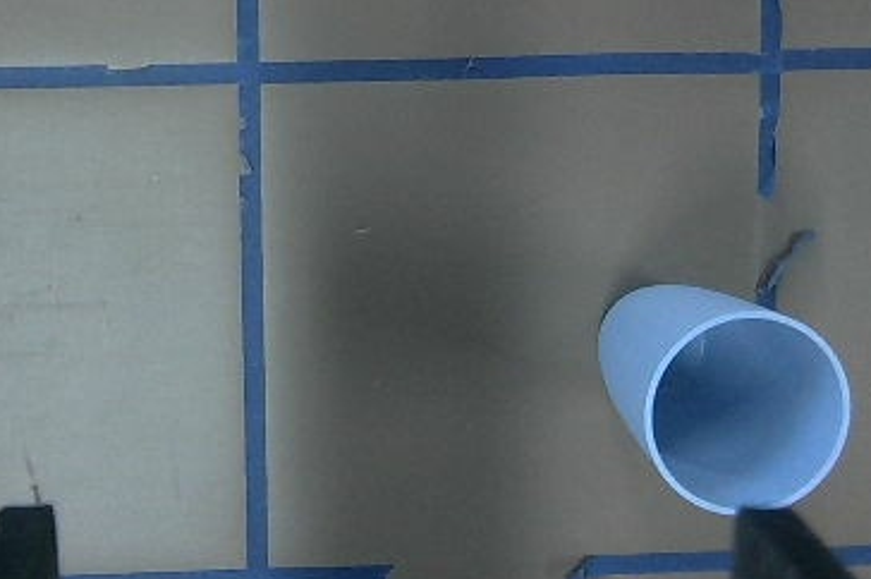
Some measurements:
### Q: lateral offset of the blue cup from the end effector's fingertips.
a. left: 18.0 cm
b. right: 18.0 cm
b

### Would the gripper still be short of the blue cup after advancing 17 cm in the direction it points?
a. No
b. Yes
b

